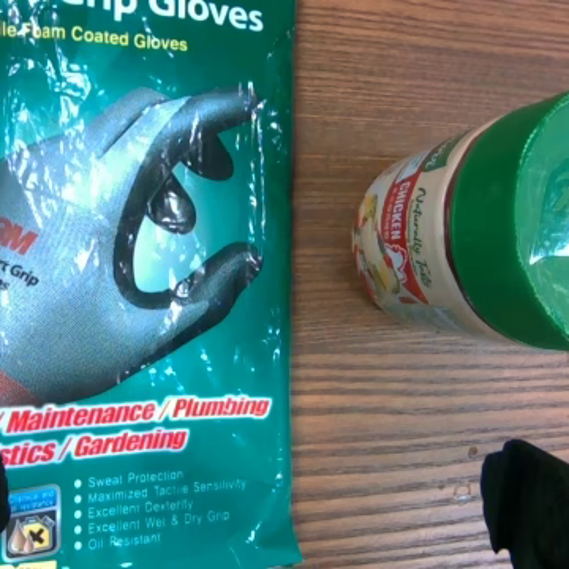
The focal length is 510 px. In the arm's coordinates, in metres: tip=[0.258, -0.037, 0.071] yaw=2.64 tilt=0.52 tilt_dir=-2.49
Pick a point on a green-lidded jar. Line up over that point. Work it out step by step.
Green-lidded jar: at (544, 229)
Where the gripper would land: (199, 393)
Error right in the picture: about 0.070 m
Error up in the picture: about 0.047 m
Picture right, in the arm's axes = (cos(yaw), sin(yaw)) = (cos(2.64), sin(2.64)) = (-0.877, 0.481)
Picture up, in the arm's axes = (-sin(yaw), cos(yaw)) = (-0.481, -0.877)
Move = error right * picture right + error up * picture up = 0.070 * (-0.877, 0.481) + 0.047 * (-0.481, -0.877) = (-0.084, -0.008) m
Goal = tip + move = (0.258, -0.037) + (-0.084, -0.008) = (0.174, -0.045) m
Length of the move = sqrt((-0.084)^2 + (-0.008)^2) = 0.084 m
Lined up before the move (within 0.02 m)? 0.084 >= 0.02, so no
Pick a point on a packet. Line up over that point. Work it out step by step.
Packet: at (73, 124)
Where the gripper would land: (199, 393)
Error right in the picture: about -0.039 m
Error up in the picture: about 0.084 m
Picture right, in the arm's axes = (cos(yaw), sin(yaw)) = (cos(2.64), sin(2.64)) = (-0.877, 0.481)
Picture up, in the arm's axes = (-sin(yaw), cos(yaw)) = (-0.481, -0.877)
Move = error right * picture right + error up * picture up = -0.039 * (-0.877, 0.481) + 0.084 * (-0.481, -0.877) = (-0.006, -0.092) m
Goal = tip + move = (0.258, -0.037) + (-0.006, -0.092) = (0.252, -0.129) m
Length of the move = sqrt((-0.006)^2 + (-0.092)^2) = 0.092 m
Lined up before the move (within 0.02 m)? 0.092 >= 0.02, so no
